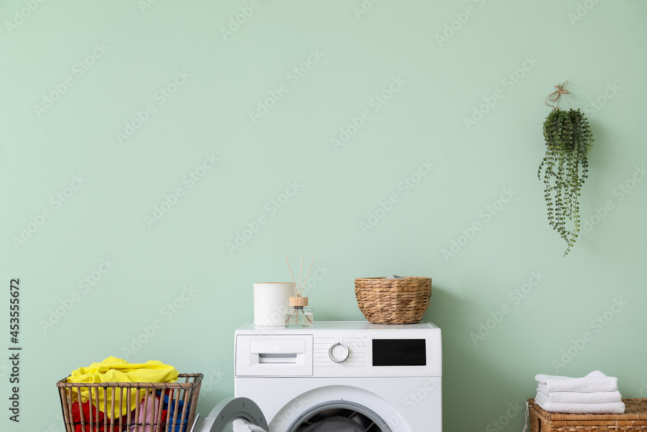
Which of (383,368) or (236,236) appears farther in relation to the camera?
(236,236)

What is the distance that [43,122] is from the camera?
7.40ft

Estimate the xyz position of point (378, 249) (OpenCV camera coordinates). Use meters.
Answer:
(0.24, 0.14, 2.17)

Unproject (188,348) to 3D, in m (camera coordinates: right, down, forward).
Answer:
(-0.59, 0.58, 2.16)

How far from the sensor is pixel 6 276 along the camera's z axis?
86.4 inches

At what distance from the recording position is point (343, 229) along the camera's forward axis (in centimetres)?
218

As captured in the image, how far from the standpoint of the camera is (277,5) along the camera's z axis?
2.27 meters

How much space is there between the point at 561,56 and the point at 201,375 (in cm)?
206

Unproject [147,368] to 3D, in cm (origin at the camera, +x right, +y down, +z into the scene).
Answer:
(-65, 56, 183)

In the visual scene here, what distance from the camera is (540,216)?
2162mm

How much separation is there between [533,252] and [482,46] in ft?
3.09

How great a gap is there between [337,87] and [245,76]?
42cm

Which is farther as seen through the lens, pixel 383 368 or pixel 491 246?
pixel 491 246

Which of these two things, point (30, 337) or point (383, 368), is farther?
point (30, 337)

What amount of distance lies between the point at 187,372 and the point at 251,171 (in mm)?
922

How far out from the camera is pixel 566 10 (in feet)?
7.29

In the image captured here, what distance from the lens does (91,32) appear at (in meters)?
2.28

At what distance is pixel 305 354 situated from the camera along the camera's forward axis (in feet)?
5.81

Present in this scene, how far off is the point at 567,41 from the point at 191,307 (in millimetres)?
2048

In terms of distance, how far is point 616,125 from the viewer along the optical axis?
7.18 ft

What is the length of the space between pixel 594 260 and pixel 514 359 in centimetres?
55
